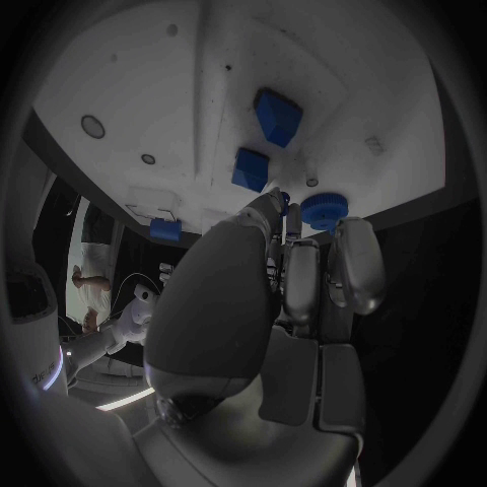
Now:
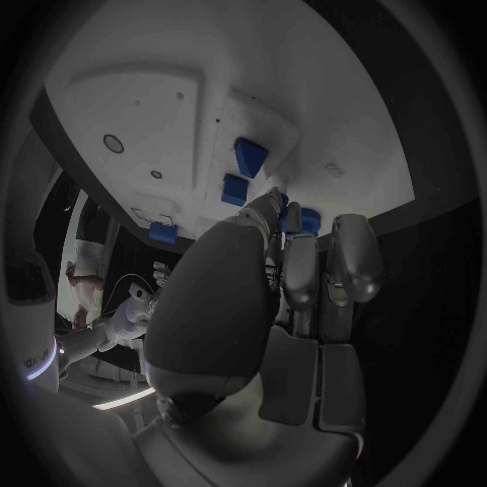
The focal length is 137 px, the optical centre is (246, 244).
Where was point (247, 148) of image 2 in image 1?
[273, 104]
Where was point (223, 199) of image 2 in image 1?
[235, 183]
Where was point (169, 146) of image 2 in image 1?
[160, 114]
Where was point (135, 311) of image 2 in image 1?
[141, 313]
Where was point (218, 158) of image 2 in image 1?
[229, 125]
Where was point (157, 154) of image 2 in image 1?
[146, 130]
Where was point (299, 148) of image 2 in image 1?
[339, 113]
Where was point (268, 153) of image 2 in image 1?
[303, 114]
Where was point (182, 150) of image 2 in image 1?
[177, 118]
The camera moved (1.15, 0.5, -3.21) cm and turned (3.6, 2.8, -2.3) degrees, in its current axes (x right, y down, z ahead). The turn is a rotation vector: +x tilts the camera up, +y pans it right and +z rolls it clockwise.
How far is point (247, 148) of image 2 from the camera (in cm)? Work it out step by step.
Match in image 1: (273, 104)
Lens distortion: too large to triangulate
Estimated depth ≈ 8.3 cm
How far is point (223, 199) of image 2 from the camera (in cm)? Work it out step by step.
Match in image 1: (235, 183)
Lens distortion: too large to triangulate
Estimated depth ≈ 12.2 cm
